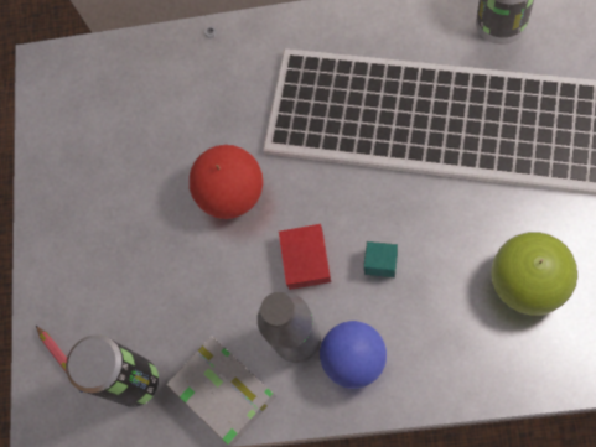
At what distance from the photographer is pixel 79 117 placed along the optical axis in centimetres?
100.6

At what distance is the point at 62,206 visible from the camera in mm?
973

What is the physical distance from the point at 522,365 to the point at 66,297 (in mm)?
492

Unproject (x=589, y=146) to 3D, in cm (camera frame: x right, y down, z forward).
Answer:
(30.9, -8.2, 90.3)

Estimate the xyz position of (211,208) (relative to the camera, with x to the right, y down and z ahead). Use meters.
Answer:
(-0.092, -0.016, 0.894)

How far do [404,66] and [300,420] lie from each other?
1.338 feet

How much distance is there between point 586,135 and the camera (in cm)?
90.7

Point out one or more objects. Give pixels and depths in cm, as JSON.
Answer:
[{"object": "can", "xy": [112, 372], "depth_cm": 76.8}, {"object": "bottle", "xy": [289, 326], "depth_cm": 76.8}, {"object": "block", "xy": [304, 256], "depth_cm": 89.5}]

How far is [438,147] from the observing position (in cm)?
92.6

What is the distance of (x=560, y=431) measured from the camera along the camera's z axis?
4.905 feet

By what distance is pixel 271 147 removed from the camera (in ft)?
3.11

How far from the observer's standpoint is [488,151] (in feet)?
3.00

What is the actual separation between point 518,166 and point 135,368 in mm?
448

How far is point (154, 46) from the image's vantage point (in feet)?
3.36
